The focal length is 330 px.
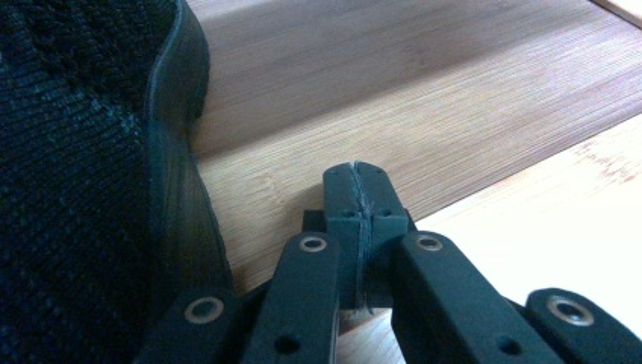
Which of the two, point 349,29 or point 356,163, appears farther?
point 349,29

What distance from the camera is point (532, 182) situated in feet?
0.391

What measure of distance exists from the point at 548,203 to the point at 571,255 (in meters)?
0.018

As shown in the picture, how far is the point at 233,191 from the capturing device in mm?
123

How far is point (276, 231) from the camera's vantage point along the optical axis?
0.114 m

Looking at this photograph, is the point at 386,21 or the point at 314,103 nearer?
the point at 314,103

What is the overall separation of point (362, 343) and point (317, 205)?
1.83 inches

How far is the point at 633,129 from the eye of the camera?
129 mm

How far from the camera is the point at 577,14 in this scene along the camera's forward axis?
6.75 inches

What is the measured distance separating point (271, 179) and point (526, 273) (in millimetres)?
92

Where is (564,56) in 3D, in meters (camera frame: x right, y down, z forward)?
(0.115, -0.060, 0.155)

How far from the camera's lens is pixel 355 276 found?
0.080 metres

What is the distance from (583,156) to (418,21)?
10.2 cm

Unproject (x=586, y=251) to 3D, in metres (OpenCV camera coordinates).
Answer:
(0.088, 0.023, 0.108)

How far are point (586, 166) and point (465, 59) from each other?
0.228ft

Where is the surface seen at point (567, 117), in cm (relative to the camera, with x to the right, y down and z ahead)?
(10.2, -2.7, 13.5)

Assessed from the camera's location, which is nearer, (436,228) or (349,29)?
(436,228)

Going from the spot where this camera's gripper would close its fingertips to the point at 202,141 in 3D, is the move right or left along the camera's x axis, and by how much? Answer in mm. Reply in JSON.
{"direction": "left", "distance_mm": 59}

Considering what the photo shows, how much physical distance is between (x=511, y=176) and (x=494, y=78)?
5.4 centimetres

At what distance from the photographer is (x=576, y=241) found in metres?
0.110

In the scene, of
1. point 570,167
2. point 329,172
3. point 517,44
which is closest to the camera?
point 329,172

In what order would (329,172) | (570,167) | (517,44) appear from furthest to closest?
(517,44), (570,167), (329,172)

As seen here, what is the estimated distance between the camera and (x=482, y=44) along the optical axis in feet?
0.531

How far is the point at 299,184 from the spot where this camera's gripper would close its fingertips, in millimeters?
22

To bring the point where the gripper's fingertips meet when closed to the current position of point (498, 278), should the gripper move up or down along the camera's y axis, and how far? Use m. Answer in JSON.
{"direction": "down", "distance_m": 0.023}

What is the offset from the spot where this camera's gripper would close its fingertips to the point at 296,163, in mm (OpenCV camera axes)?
(-19, -15, 15)

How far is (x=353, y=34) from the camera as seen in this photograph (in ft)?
0.558
